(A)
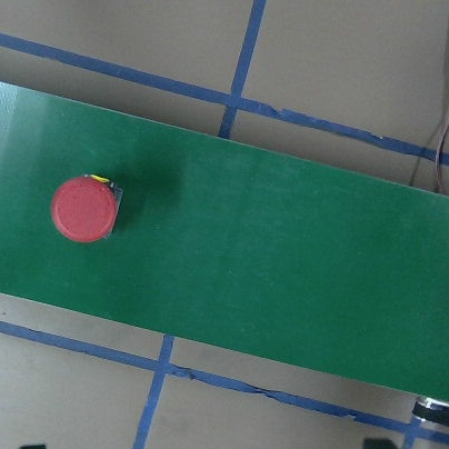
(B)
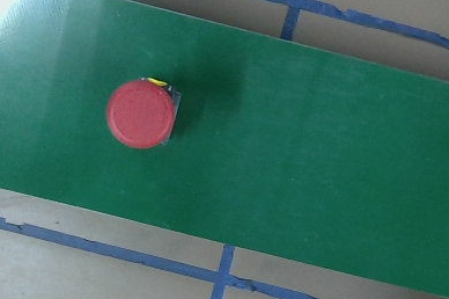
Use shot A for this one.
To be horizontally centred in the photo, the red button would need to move right.
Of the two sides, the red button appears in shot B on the left.
